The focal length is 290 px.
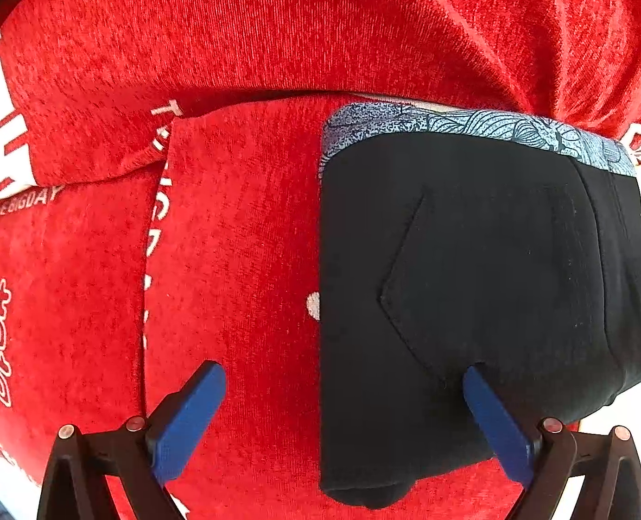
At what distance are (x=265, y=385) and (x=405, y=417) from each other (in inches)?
4.35

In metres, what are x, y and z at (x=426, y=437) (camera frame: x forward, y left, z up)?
(0.090, -0.041, -0.069)

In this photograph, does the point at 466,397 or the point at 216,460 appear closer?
the point at 466,397

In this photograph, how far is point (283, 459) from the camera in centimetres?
16.1

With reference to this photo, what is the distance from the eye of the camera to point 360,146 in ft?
0.469

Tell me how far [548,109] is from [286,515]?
0.399 meters

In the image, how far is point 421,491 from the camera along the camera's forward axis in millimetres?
134

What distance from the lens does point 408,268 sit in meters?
0.117

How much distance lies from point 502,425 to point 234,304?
175 mm

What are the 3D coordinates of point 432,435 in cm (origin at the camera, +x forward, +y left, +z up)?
(9.0, -4.3, -6.8)

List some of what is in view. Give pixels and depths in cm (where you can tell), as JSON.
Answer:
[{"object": "folded black pants", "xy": [471, 289], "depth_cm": 11.0}, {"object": "red cloth", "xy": [248, 243]}]

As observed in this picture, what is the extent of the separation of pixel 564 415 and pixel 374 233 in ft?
0.418

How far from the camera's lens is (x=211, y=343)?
19.0cm

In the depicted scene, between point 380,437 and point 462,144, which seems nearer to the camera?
point 380,437

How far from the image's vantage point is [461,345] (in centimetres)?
10.3

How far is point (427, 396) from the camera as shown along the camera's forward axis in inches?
3.82

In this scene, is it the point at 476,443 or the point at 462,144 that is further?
the point at 462,144

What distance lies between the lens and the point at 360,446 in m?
0.093
